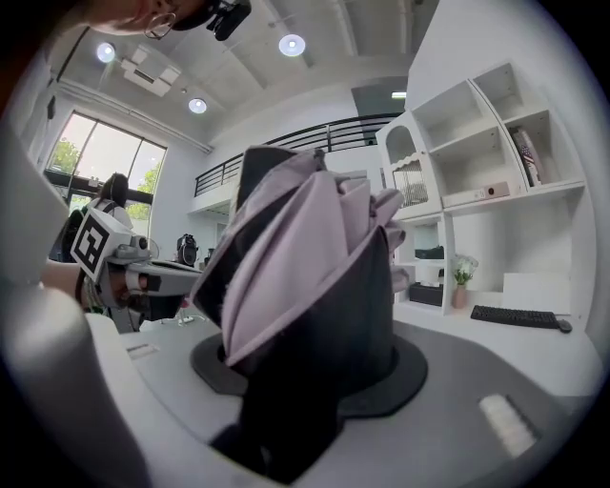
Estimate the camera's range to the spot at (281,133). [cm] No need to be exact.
290

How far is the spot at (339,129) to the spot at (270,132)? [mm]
1731

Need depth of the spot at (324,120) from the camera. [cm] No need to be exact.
255

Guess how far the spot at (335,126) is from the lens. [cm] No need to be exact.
243

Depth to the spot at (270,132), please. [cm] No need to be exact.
302

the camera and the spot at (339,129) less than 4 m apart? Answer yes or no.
yes

